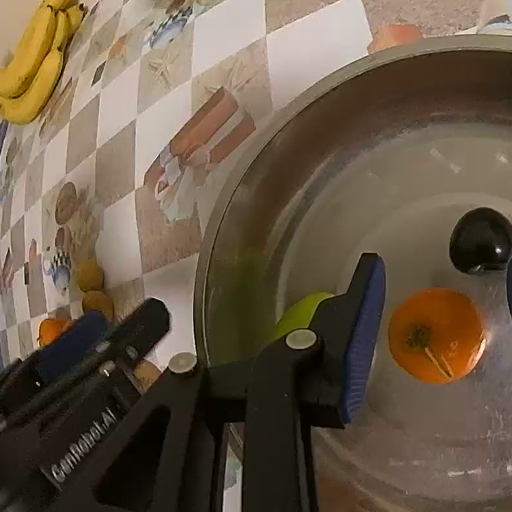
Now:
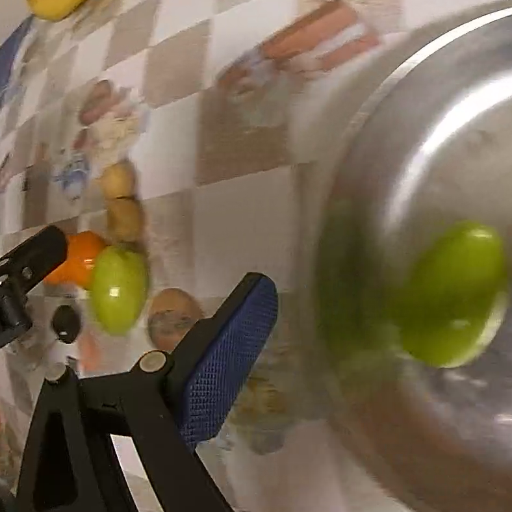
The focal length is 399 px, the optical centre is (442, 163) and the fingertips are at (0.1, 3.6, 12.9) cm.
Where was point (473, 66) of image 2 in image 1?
[317, 144]
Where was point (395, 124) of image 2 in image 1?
[256, 213]
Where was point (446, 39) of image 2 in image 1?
[281, 127]
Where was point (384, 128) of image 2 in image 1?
[246, 220]
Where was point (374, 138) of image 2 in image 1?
[237, 230]
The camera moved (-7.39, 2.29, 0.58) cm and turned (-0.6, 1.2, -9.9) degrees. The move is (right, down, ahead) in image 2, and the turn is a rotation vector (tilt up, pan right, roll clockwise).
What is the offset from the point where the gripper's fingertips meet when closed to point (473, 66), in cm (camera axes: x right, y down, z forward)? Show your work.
Match in image 1: (317, 144)
Lens distortion: small
Corrected for the turn = (317, 144) rotated by (0.6, -1.2, 9.9) degrees = (313, 118)
Shift in x = 313 - 473 = -160 px
Pixels from centre = 313 - 442 = -129 px
Depth = (focal length * move right - pixels from centre * move ahead) / shift = (399 * (-7.39) - (-129) * 0.58) / (-160) = (-2948.61 - (-74.82)) / (-160) = -2873.79 / (-160) = 18.0 cm
Right of the camera = (x - centre x) * depth / focal length = (473 - 442) * 18.0 / 399 = 1.4 cm
Down from the camera = (y - centre y) * depth / focal length = (66 - 163) * 18.0 / 399 = -4.4 cm
From the fingertips = (right, down, depth) - fingertips = (1.4, -4.4, 18.0) - (0.1, 3.6, 12.9) = (1.3, -8.0, 5.1) cm
Between the fingers? no
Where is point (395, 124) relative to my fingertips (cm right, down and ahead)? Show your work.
Match in image 1: (256, 213)
Lens distortion: too large to triangulate
Depth by eye ≈ 16.6 cm
Right of the camera = (x - centre x) * depth / focal length = (395 - 442) * 16.6 / 399 = -2.0 cm
Down from the camera = (y - centre y) * depth / focal length = (124 - 163) * 16.6 / 399 = -1.6 cm
From the fingertips = (right, down, depth) - fingertips = (-2.0, -1.6, 16.6) - (0.1, 3.6, 12.9) = (-2.1, -5.2, 3.7) cm
Between the fingers? no
